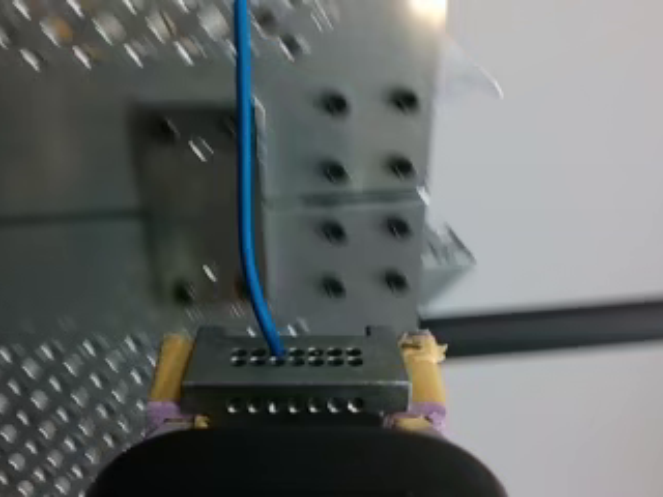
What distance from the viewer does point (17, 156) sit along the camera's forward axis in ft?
0.813

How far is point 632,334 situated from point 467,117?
0.579ft

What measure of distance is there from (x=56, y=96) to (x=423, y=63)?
0.485 ft

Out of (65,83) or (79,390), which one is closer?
(65,83)

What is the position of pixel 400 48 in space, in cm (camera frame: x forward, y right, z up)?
(25.8, 2.8, 8.1)

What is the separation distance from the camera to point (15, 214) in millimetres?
257

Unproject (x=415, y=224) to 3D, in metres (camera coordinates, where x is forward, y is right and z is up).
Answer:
(0.288, 0.038, 0.011)

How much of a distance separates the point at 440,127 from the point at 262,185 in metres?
0.088

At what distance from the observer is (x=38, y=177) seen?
0.827ft

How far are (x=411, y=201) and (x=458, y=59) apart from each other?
65 mm

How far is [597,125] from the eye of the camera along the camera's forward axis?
0.305 metres

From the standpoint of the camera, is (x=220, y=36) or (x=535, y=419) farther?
(x=535, y=419)

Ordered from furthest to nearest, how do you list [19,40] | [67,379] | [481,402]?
[481,402]
[67,379]
[19,40]

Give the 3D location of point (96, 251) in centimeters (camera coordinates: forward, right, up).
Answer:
(26.8, -10.3, -0.1)

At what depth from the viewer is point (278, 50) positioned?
0.250 meters

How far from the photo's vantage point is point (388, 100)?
26.4 cm

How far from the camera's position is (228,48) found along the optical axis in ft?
0.805

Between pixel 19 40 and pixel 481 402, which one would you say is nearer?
pixel 19 40

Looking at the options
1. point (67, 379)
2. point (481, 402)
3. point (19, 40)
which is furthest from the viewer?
point (481, 402)

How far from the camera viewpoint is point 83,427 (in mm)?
303

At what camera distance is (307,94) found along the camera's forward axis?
10.17 inches

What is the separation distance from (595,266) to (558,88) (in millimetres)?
106

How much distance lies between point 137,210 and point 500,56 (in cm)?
17.1
